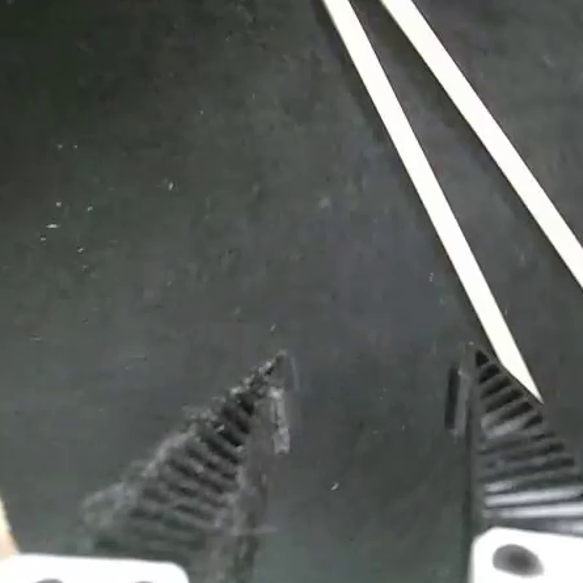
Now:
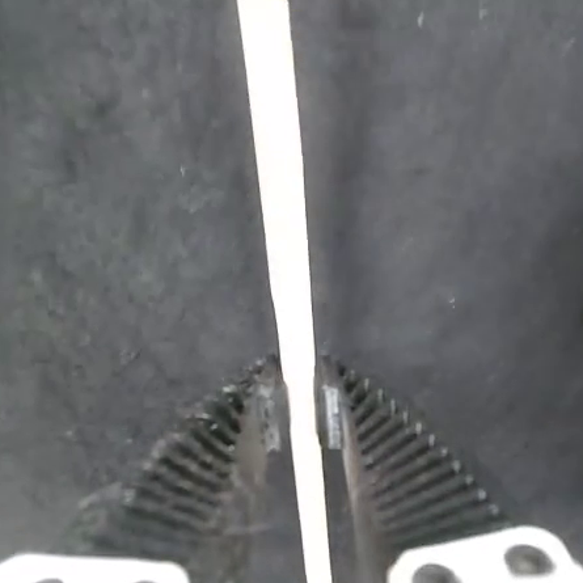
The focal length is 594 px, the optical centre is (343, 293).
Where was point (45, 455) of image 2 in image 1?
[208, 330]
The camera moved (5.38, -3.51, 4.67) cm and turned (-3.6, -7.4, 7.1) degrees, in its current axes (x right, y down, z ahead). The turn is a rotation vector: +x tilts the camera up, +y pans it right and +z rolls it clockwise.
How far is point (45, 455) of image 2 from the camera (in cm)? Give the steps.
Match in image 1: (208, 330)
Lens distortion: small
Corrected for the turn = (208, 330) rotated by (3.6, 7.4, -7.1) degrees = (290, 304)
Disparity in x = 290 - 45 = 245 px
Pixels from centre = 290 - 343 = -53 px
Depth = (focal length × move right - pixels from centre × move ahead) / disparity = (594 × 5.38 - (-53) × 4.67) / 245 = (3195.72 - (-247.51)) / 245 = 3443.23 / 245 = 14.1 cm
